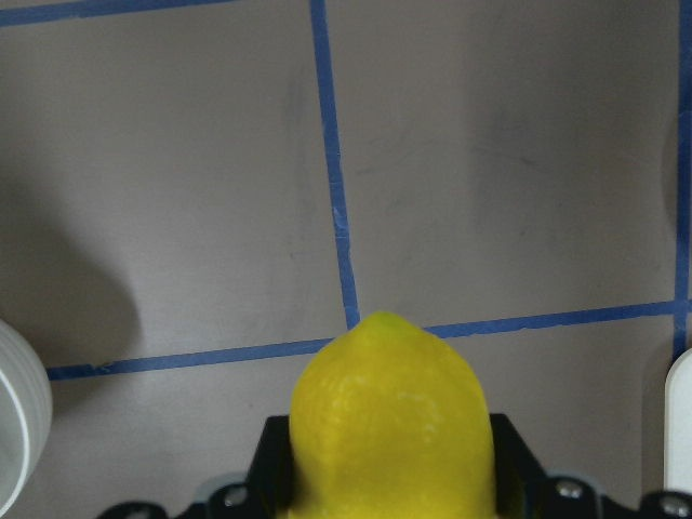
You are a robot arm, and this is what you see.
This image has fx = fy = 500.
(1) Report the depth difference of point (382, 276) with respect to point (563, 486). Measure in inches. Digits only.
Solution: 9.6
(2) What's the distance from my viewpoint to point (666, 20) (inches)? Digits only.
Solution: 12.7
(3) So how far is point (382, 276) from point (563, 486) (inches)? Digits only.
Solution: 9.7
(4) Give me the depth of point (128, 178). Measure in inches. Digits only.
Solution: 13.2
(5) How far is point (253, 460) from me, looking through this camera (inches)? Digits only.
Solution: 5.1
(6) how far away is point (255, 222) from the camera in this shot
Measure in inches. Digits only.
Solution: 13.5
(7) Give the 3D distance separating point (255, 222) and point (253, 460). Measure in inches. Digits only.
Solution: 9.1
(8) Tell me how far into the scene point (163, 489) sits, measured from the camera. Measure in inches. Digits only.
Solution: 15.1
